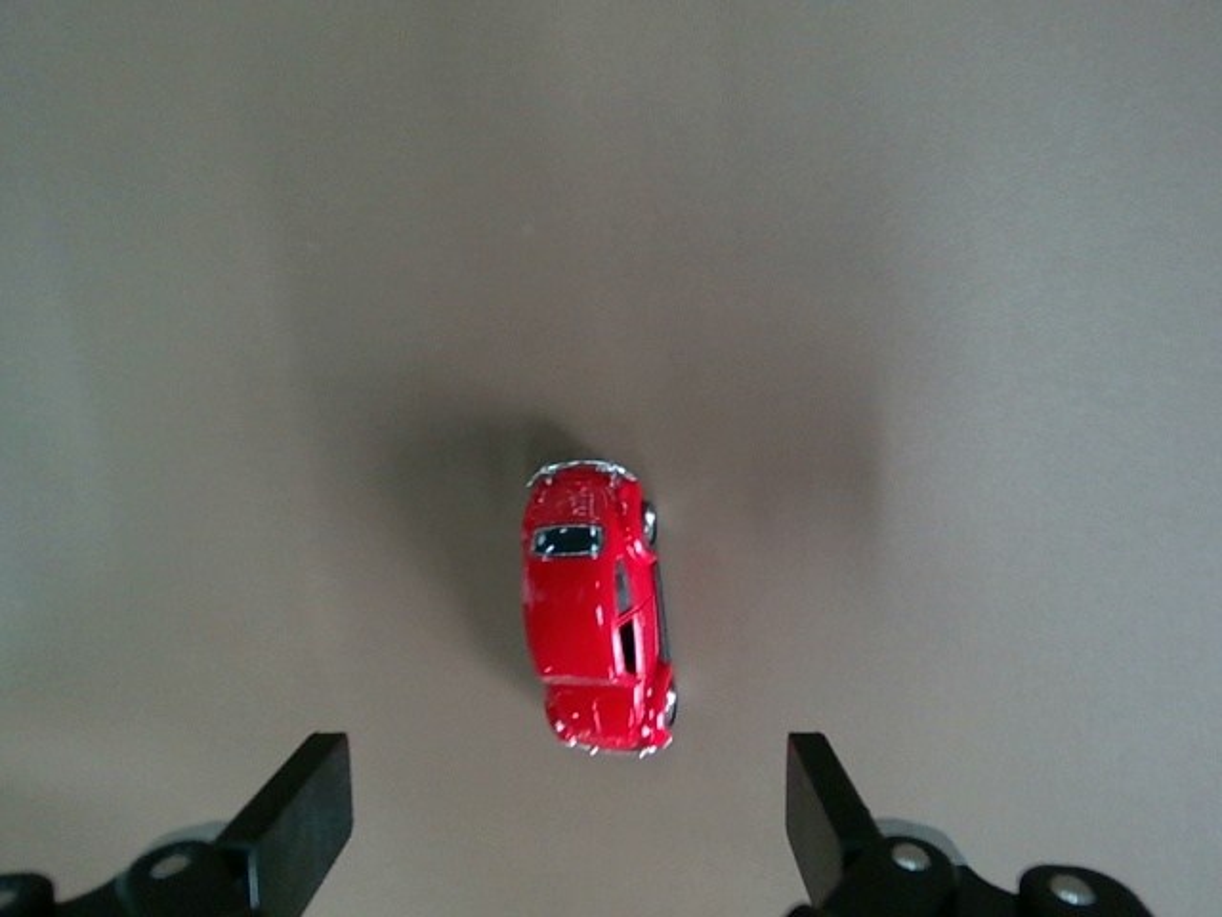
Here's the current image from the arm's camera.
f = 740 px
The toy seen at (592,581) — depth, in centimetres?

23.8 centimetres.

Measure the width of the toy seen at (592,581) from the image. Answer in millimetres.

49 millimetres.

